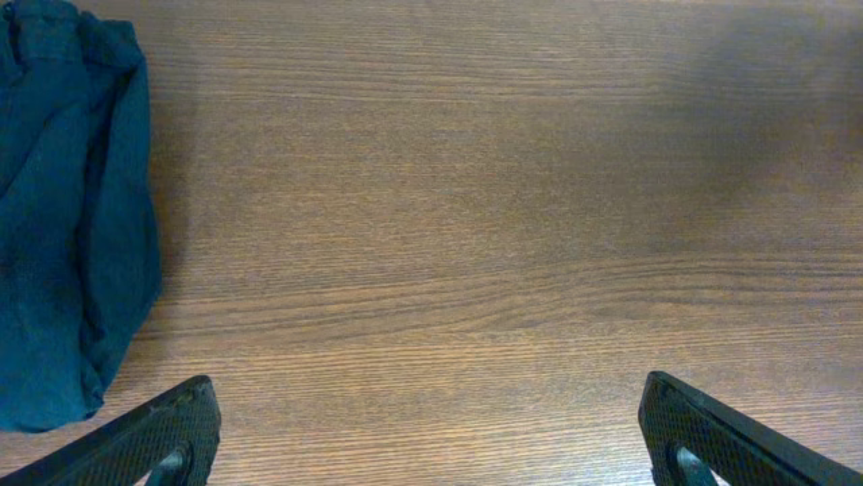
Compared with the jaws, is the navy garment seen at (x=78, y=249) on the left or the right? left
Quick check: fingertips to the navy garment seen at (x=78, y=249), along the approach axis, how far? 5.3 inches
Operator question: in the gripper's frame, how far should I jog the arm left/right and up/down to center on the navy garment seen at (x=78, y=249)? 7.4 inches left, 1.2 inches down
